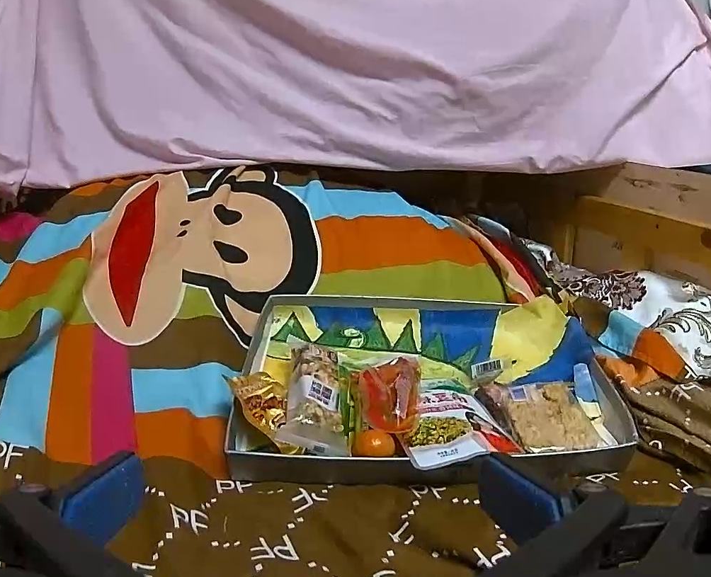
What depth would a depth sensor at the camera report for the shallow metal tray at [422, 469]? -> About 0.372 m
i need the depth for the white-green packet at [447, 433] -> About 0.407 m
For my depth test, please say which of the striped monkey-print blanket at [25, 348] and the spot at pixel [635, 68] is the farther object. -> The spot at pixel [635, 68]
